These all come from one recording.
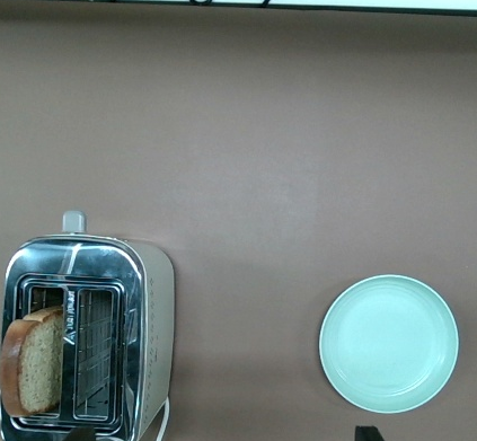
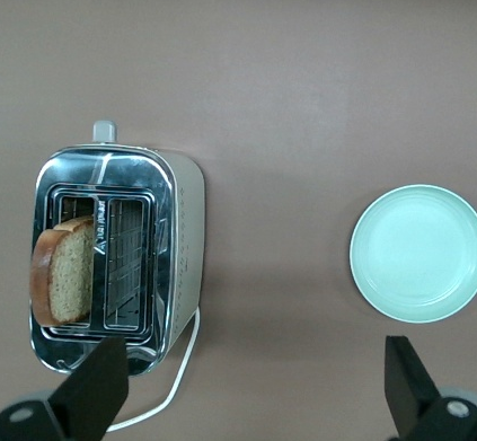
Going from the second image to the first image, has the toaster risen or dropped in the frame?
Dropped.

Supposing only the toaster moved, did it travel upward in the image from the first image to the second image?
Yes.

